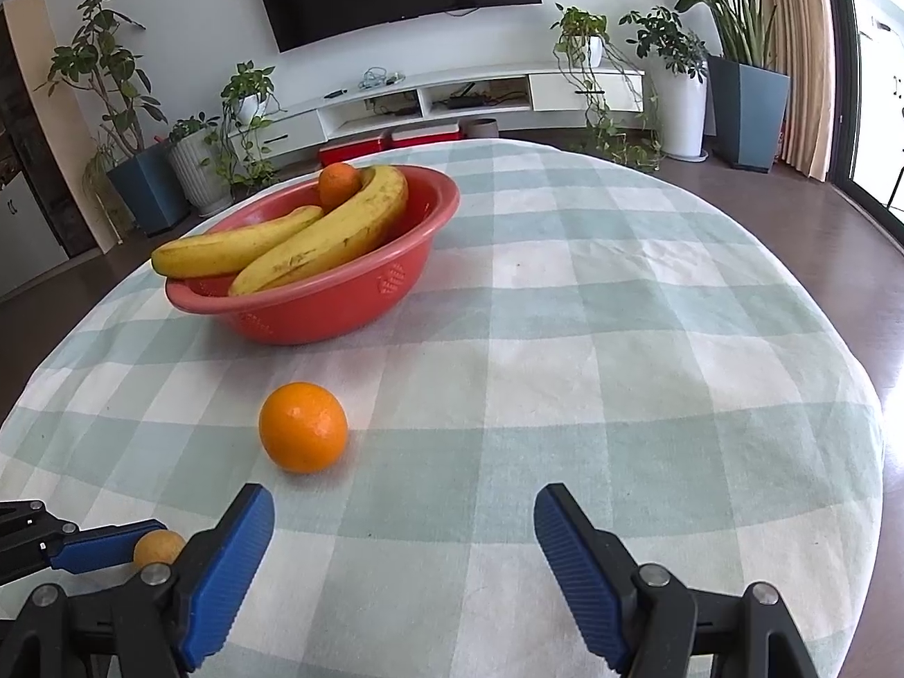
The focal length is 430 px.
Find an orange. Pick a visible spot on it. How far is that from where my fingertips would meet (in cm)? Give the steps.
Where the fingertips would meet: at (404, 495), depth ≈ 12.9 cm
Orange: at (301, 423), depth ≈ 16.7 cm
Ahead = object depth - fingertip depth = 16.7 - 12.9 = 3.8 cm
Right of the fingertips ≈ -4.1 cm
Down from the fingertips ≈ -1.8 cm
Straight-line distance = √(ahead² + right² + down²) = √(3.8² + (-4.1)² + (-1.8)²) = 5.9 cm
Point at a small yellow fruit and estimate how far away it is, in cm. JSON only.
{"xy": [158, 545], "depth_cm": 14.7}
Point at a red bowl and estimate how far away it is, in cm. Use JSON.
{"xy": [328, 305], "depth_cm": 20.8}
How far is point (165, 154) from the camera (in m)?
1.978
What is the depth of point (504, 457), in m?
0.169
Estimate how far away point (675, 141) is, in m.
1.425
